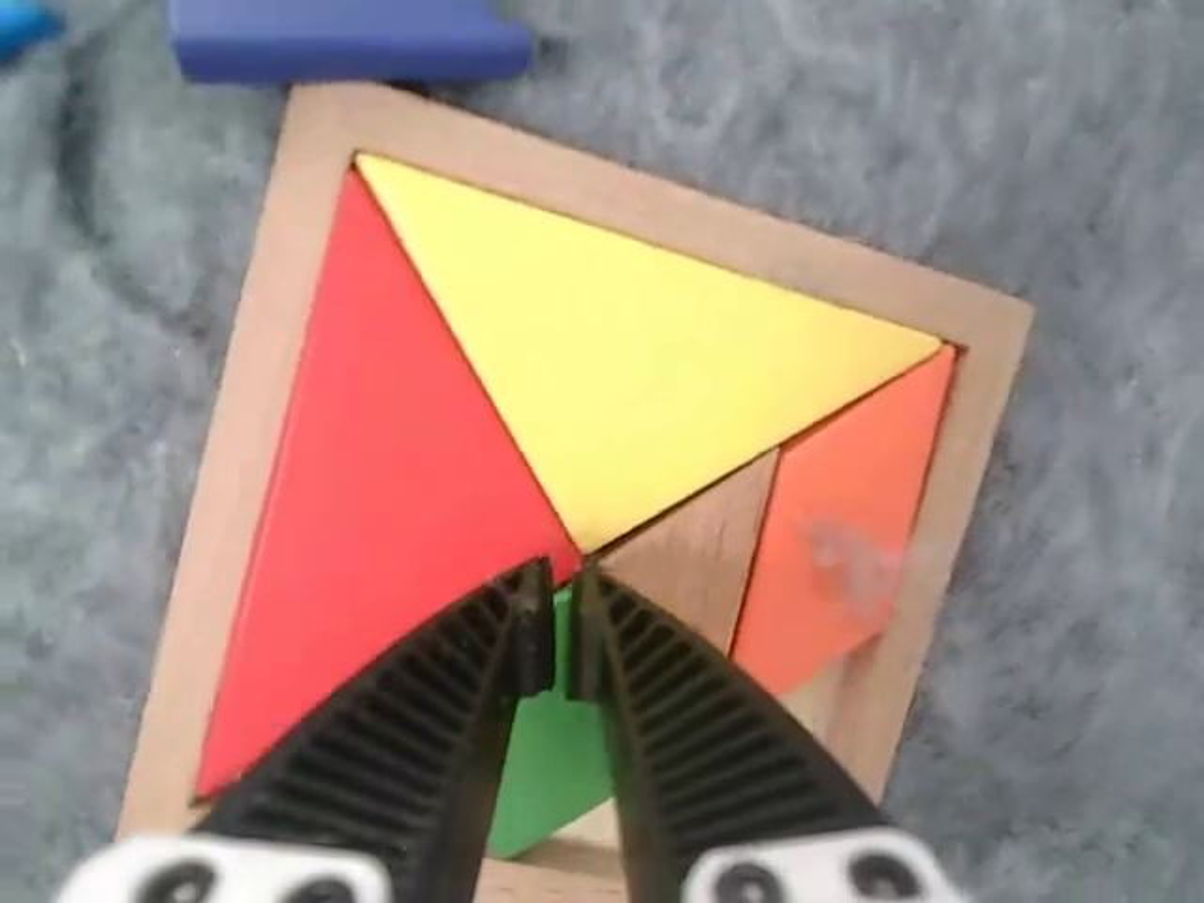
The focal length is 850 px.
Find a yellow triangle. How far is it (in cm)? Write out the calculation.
Pixel: (642, 367)
Edge pixels: (561, 517), (650, 245)
Span in the image = √((650 − 561)² + (517 − 245)²) = 286 px
Actual span ≈ 4.8 cm
Depth = focal length × actual span ÷ span in the image = 850 × 4.8 ÷ 286 = 14.3 cm
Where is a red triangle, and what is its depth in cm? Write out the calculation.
Pixel: (403, 493)
Edge pixels: (272, 483), (579, 560)
Span in the image = √((579 − 272)² + (560 − 483)²) = 317 px
Actual span ≈ 5.1 cm
Depth = focal length × actual span ÷ span in the image = 850 × 5.1 ÷ 317 = 13.7 cm
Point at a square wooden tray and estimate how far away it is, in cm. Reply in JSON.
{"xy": [855, 706], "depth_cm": 15.9}
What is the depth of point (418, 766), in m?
0.088
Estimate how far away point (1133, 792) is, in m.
0.170
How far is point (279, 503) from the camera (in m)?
0.135
